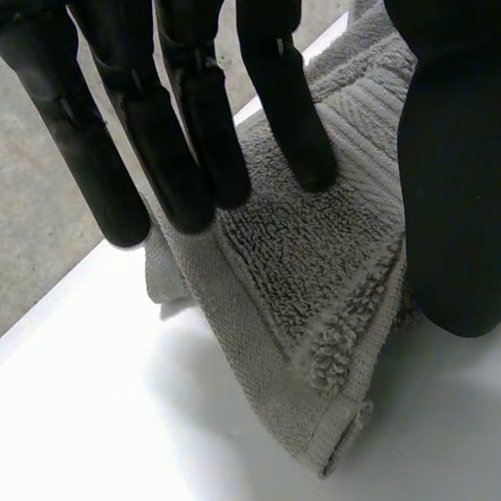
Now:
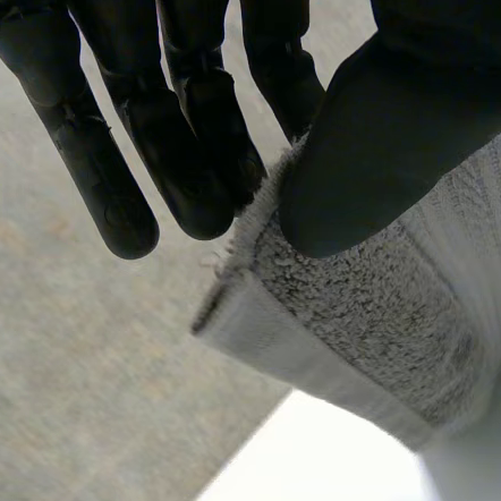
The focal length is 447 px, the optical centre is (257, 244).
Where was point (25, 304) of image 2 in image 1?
out of view
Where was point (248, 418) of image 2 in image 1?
[10, 304]
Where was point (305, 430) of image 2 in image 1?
[69, 302]
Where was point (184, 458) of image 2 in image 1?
out of view
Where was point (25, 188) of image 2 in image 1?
out of view
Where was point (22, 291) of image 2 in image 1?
out of view
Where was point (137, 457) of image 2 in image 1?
out of view
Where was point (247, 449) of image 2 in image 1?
[5, 338]
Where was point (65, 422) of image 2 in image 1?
out of view
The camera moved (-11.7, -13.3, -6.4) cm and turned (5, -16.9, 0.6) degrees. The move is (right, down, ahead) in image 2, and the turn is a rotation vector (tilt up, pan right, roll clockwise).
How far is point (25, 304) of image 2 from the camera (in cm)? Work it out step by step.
Same point in image 1: out of view, so can't triangulate
Depth ≈ 58.9 cm
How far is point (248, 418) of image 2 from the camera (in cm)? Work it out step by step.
Same point in image 1: (10, 304)
Lens distortion: small
With the camera's turn undone = (10, 304) rotated by (-5, 16.9, -0.6) degrees = (160, 338)
Shift in x = 160 - 248 = -88 px
Pixels from centre = 160 - 257 = -97 px
Depth = (focal length × move right - pixels from centre × move ahead) / shift = (447 × (-11.7) - (-97) × (-6.4)) / (-88) = (-5229.9 - 620.8) / (-88) = -5850.7 / (-88) = 66.5 cm
